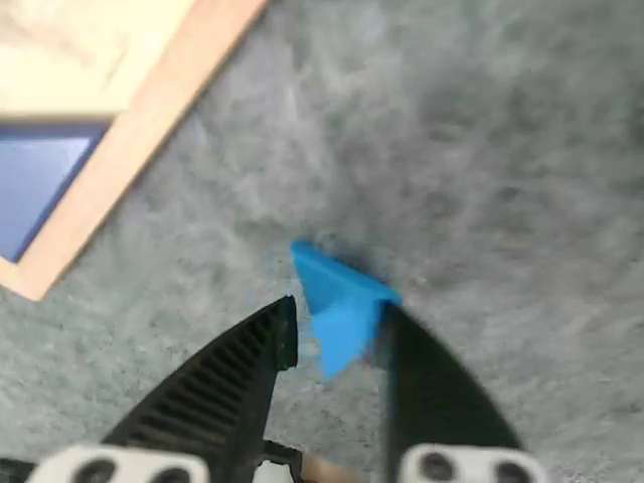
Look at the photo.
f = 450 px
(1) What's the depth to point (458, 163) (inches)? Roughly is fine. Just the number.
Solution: 4
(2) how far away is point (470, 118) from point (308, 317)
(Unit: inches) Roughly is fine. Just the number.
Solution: 3
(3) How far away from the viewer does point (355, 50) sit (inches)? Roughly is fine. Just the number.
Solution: 4
